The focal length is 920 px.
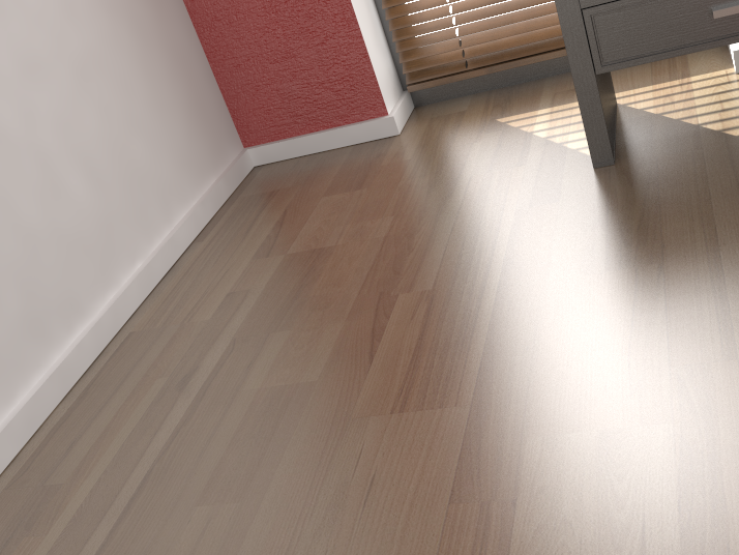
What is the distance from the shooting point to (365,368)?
5.55 feet

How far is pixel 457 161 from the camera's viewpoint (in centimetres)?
244

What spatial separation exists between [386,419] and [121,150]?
1178 millimetres

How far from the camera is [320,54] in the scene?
272 cm

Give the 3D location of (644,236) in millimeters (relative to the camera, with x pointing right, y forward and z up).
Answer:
(538, 1777, 80)

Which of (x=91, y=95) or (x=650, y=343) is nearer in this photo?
(x=650, y=343)

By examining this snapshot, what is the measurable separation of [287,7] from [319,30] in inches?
4.4

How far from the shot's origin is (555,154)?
2263 mm

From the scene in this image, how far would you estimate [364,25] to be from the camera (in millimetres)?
2689

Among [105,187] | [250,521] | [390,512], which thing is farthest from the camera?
[105,187]

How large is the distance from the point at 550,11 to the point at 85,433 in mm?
1744

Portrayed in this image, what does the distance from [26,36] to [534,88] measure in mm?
1434

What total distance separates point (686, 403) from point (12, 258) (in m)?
1.36

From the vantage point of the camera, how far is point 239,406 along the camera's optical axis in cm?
172

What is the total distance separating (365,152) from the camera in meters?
2.73

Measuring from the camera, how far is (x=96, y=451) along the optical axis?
1.75 metres

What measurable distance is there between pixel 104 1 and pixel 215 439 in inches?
50.8

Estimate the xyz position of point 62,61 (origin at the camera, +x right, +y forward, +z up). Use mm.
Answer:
(-720, 2176, 507)

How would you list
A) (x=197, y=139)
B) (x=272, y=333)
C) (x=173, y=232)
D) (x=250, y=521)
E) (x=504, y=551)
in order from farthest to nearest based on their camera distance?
(x=197, y=139), (x=173, y=232), (x=272, y=333), (x=250, y=521), (x=504, y=551)

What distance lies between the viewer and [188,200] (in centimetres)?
259

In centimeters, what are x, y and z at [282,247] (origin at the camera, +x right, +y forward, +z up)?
(-22, 231, 7)

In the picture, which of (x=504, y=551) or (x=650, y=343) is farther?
(x=650, y=343)
